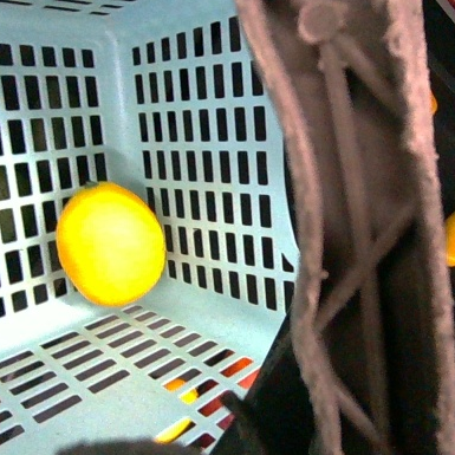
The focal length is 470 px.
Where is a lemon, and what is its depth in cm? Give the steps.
Position in the image: (110, 242)
Opposite edges: (76, 191), (144, 295)
Size in the image = √((144 − 76)² + (295 − 191)²) = 124 px
Real size ≈ 8.0 cm
Depth = focal length × real size / size in the image = 470 × 8.0 / 124 = 30.3 cm
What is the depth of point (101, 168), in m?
0.324
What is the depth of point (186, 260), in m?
0.328
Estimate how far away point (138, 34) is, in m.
0.306
